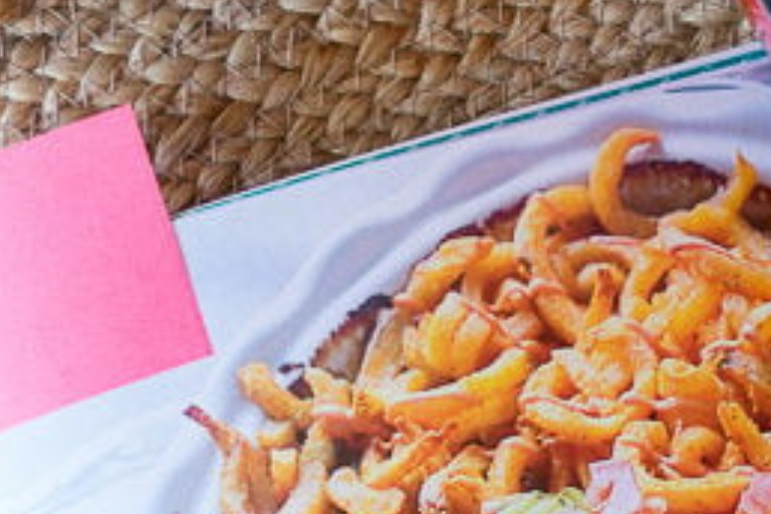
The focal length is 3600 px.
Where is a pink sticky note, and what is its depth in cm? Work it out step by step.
Pixel: (52, 270)
Edge pixels: (25, 422), (76, 124)
Size in the image = √((76 − 25)² + (422 − 124)²) = 302 px
Physical size ≈ 6.1 cm
Depth = focal length × physical size ÷ size in the image = 3600 × 6.1 ÷ 302 = 72.7 cm
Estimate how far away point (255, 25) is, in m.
0.74
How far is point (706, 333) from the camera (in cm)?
72.5
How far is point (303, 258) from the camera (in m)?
0.73
